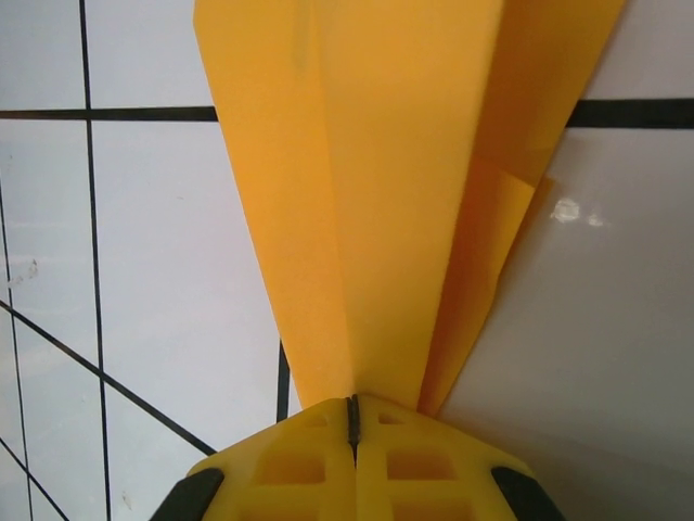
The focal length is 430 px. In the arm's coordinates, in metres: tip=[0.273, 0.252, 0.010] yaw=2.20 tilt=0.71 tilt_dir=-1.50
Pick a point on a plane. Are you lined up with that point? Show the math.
Plane: pixel (357, 183)
Spot straight below the gripper: (362, 418)
Offset right in the image ≈ 0.005 m
Offset up in the image ≈ 0.051 m
Image right, in the arm's axes = (cos(yaw), sin(yaw)) = (cos(2.20), sin(2.20)) = (-0.589, 0.808)
Image up, in the arm's axes = (-sin(yaw), cos(yaw)) = (-0.808, -0.589)
Move = offset right × image right + offset up × image up = 0.005 × (-0.589, 0.808) + 0.051 × (-0.808, -0.589) = (-0.044, -0.026) m
New position = tip + move = (0.273, 0.252) + (-0.044, -0.026) = (0.229, 0.226) m
Length of the move = √((-0.044)² + (-0.026)²) = 0.051 m
Lined up (within 0.02 m)? 0.051 ≥ 0.02, so no
